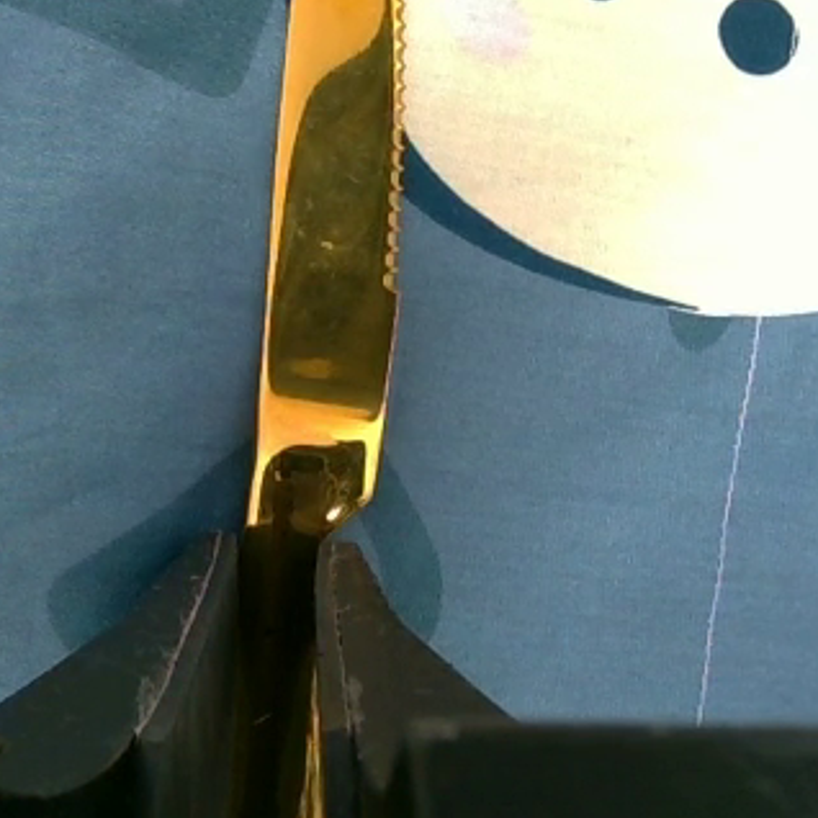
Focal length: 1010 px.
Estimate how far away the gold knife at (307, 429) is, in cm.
14.0
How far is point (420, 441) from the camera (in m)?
0.154
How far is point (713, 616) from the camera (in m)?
0.171
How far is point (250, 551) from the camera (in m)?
0.143
